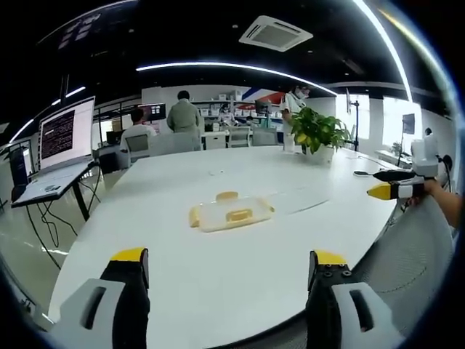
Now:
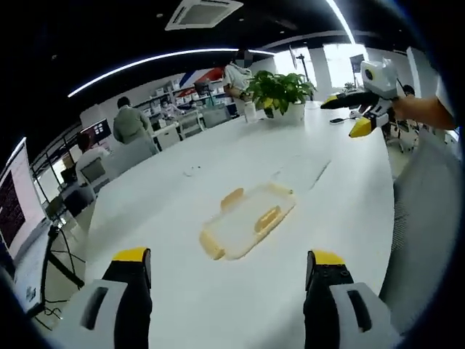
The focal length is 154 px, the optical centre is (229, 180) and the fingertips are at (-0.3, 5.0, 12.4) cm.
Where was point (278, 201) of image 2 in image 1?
[256, 209]
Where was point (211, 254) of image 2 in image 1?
[190, 222]
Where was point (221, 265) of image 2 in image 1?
[191, 231]
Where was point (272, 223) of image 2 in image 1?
[241, 220]
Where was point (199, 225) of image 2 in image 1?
[195, 205]
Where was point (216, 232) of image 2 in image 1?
[200, 211]
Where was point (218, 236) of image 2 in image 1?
[200, 214]
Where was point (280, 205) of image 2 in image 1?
[253, 210]
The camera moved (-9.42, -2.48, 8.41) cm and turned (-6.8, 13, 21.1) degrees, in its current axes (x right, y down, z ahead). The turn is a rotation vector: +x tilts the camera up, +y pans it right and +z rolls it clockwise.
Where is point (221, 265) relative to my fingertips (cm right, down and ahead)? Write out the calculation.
Same point in image 1: (191, 231)
Lens distortion: large, but it mostly cancels out here
Without the rotation = (191, 231) rotated by (6.8, -13, -21.1) degrees = (173, 231)
Parallax in x = 173 - 221 = -48 px
Pixels from centre = 173 - 229 = -56 px
Depth = (focal length * move right - pixels from centre * move ahead) / parallax = (154 * (-9.42) - (-56) * 8.41) / (-48) = (-1450.68 - (-470.96)) / (-48) = -979.72 / (-48) = 20.4 cm
Right of the camera ~ -1.2 cm
Down from the camera ~ 12.7 cm
From the fingertips = (right, down, depth) - fingertips = (-1.2, 12.7, 20.4) - (-0.3, 5.0, 12.4) = (-0.9, 7.7, 8.0) cm
Between the fingers? no
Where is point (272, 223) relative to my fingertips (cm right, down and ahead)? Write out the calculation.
Same point in image 1: (241, 220)
Lens distortion: small
Without the rotation = (241, 220) rotated by (6.8, -13, -21.1) degrees = (217, 201)
Parallax in x = 217 - 272 = -55 px
Pixels from centre = 217 - 229 = -12 px
Depth = (focal length * move right - pixels from centre * move ahead) / parallax = (154 * (-9.42) - (-12) * 8.41) / (-55) = (-1450.68 - (-100.92)) / (-55) = -1349.76 / (-55) = 24.5 cm
Right of the camera ~ 7.1 cm
Down from the camera ~ 7.3 cm
From the fingertips = (right, down, depth) - fingertips = (7.1, 7.3, 24.5) - (-0.3, 5.0, 12.4) = (7.4, 2.3, 12.1) cm
Between the fingers? no
